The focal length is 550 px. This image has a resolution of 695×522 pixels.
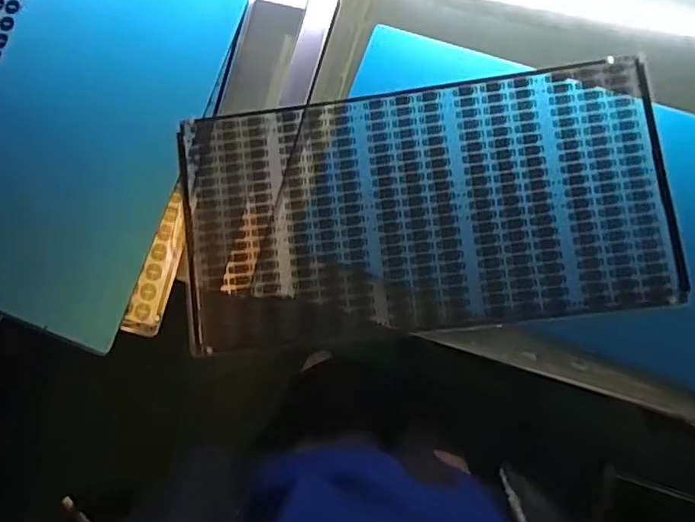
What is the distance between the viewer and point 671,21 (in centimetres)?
58.8

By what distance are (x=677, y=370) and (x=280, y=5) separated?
562mm

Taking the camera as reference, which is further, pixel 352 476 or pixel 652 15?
pixel 652 15

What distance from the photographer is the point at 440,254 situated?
0.560 meters

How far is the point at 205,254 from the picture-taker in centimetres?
58.5

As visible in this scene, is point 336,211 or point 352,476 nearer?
point 352,476

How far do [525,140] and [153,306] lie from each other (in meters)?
0.428

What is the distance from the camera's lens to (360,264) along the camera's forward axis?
56.8 centimetres

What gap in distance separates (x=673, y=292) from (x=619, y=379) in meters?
0.100

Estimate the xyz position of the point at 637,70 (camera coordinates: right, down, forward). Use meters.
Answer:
(0.298, -0.196, 0.571)

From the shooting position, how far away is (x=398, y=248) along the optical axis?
566mm

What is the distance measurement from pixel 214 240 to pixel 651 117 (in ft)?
1.530

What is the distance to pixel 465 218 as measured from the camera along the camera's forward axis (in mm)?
565

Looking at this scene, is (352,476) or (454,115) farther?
(454,115)

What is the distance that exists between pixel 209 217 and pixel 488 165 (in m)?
0.300

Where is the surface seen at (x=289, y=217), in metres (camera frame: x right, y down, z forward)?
(-0.062, -0.046, 0.581)

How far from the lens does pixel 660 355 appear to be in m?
0.547

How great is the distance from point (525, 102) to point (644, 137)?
0.400 feet

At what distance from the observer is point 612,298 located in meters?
0.543

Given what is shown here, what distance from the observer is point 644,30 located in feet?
1.889

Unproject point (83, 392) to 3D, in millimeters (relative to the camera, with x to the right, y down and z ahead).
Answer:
(-664, 329, 1363)
